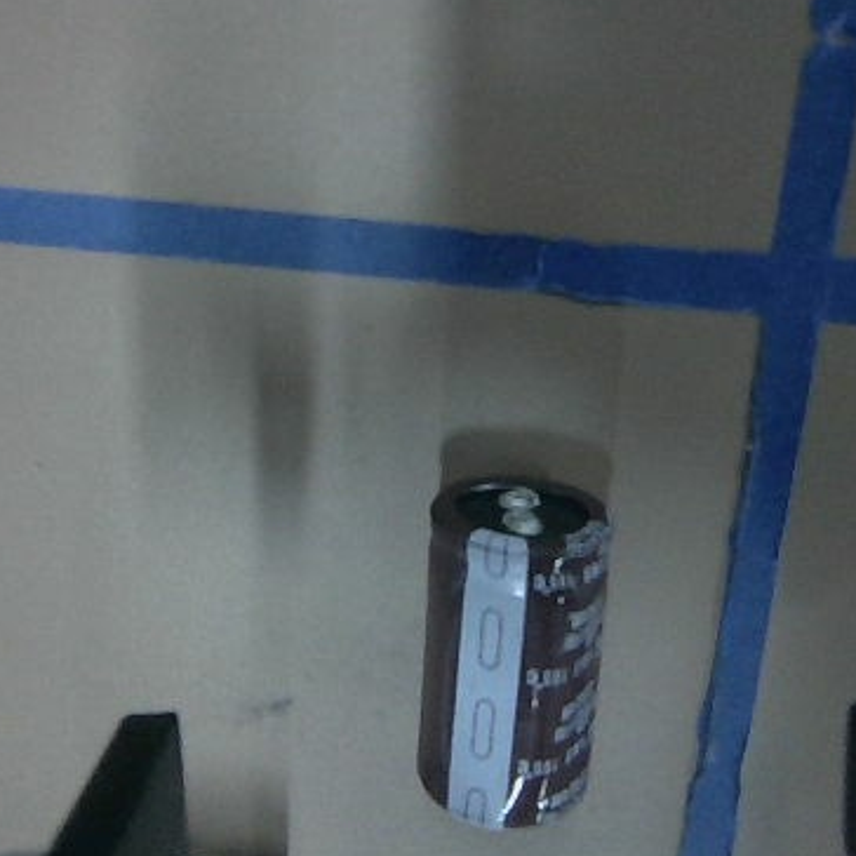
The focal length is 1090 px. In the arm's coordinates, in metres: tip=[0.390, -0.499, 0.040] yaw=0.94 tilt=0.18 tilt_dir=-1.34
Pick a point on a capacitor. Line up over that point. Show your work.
Capacitor: pixel (518, 650)
Going straight down, the gripper lands at: (507, 694)
Error right in the picture ≈ 0.002 m
Error up in the picture ≈ 0.008 m
Picture right, in the arm's axes = (cos(yaw), sin(yaw)) = (cos(0.94), sin(0.94)) = (0.590, 0.808)
Picture up, in the arm's axes = (-sin(yaw), cos(yaw)) = (-0.808, 0.590)
Move = error right × picture right + error up × picture up = 0.002 × (0.590, 0.808) + 0.008 × (-0.808, 0.590) = (-0.005, 0.006) m
New position = tip + move = (0.390, -0.499) + (-0.005, 0.006) = (0.385, -0.493) m
Distance to move = √((-0.005)² + 0.006²) = 0.008 m
Lined up before moving (within 0.02 m)? 0.008 < 0.02, so yes
